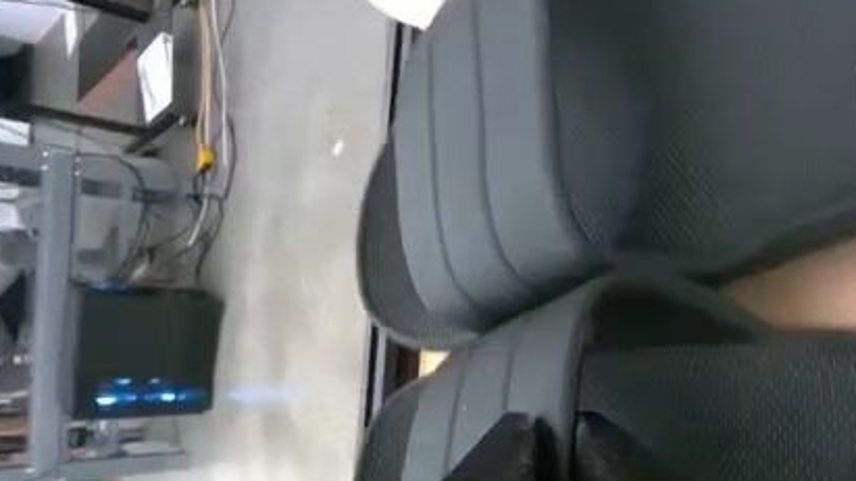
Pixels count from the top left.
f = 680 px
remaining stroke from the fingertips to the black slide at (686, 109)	2.2 inches
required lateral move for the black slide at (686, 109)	Right
